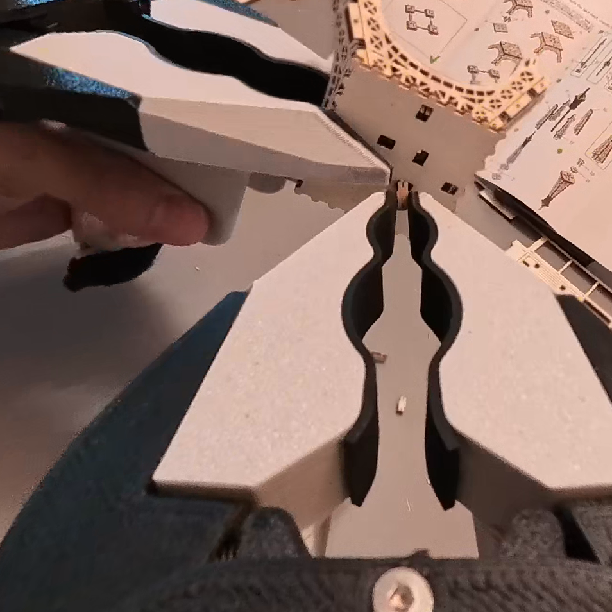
Input: Let me know the depth of point [564, 66]. (in centimetres) Number only.
Output: 37.1
Input: Estimate the distance between the camera and point [353, 191]. (in centimetres) Number only.
Output: 15.5
Input: How far apart, point to point, are point [373, 129] and point [384, 476]? (in centimetres) Number only.
Output: 16.7
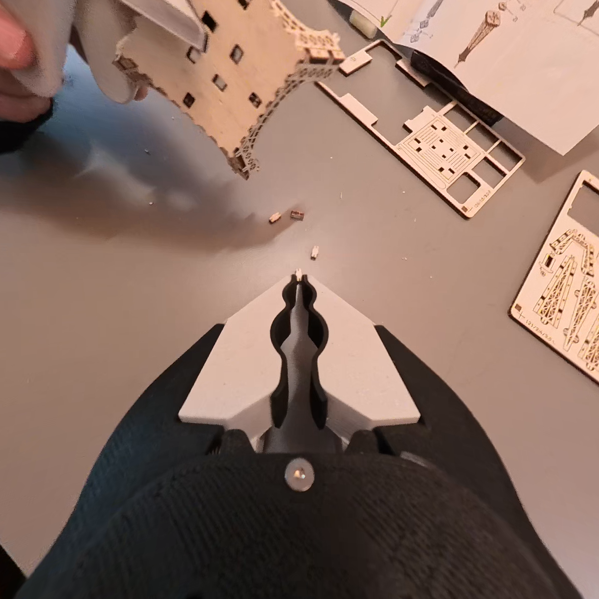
Input: Let me know the depth of point [38, 133]. (in centimetres) Number only.
Output: 16.0
Input: Estimate the distance between the camera and point [259, 15]. (in centimetres) Number only.
Output: 8.3
Input: How far apart, point to point, are point [243, 304] and point [407, 100]? (in centimetres) Number only.
Output: 22.3
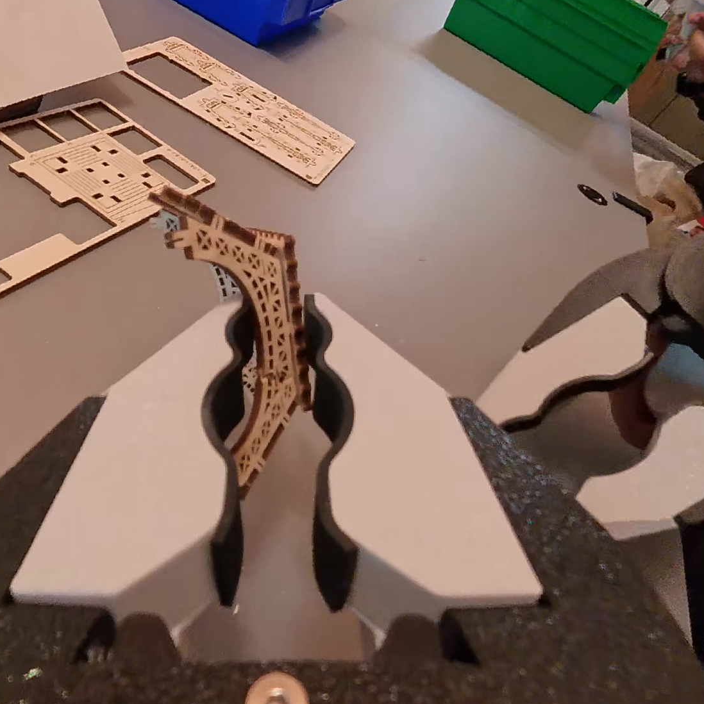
Input: Let me know the depth of point [138, 283]. (in centimetres) Number only.
Output: 22.2
Input: Estimate the distance between the camera and point [530, 103]. (in centimetres) Number only.
Output: 72.8
Input: How far apart, point to point, are point [0, 145] and point [644, 417]? (in centimetres) Number only.
Output: 32.7
